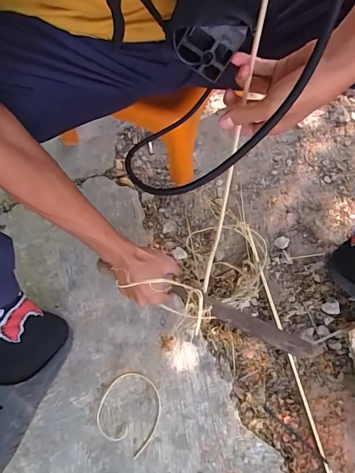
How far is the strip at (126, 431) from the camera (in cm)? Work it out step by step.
Endpoints: (152, 381), (109, 441)
Real size ≈ 13.1 cm
Size in the image = sqrt((152 - 109)^2 + (441 - 381)^2) = 74 px
Focal length ≈ 380 px
Distance = focal length * real size / size in the image = 380 * 13.1 / 74 = 67.3 cm
